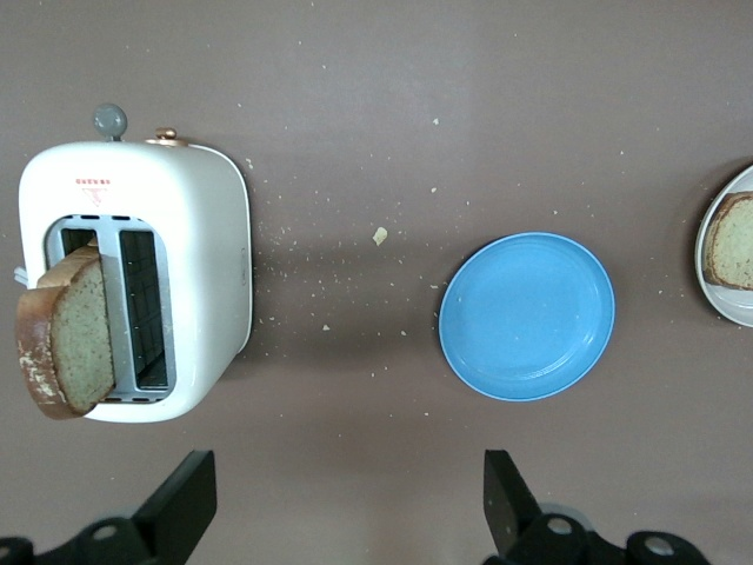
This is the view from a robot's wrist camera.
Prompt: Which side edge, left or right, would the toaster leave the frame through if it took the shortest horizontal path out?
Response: left

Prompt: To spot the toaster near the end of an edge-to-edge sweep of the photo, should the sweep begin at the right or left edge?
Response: right

